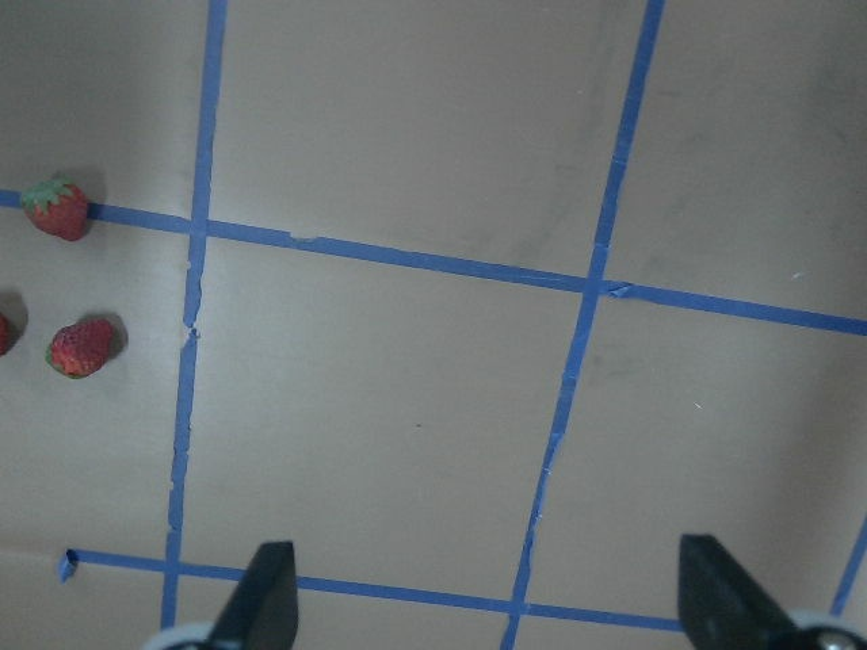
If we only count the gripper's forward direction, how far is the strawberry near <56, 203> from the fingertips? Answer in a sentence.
Along the tool axis, the strawberry near <56, 203> sits beyond the tool tip by 19.2 centimeters.
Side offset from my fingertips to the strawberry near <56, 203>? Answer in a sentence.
To line the gripper up with the strawberry near <56, 203>, it needs to move 22.2 centimeters left.
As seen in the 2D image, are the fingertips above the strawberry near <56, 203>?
No.
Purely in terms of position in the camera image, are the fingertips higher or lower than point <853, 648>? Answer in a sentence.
The fingertips are higher in the camera image.
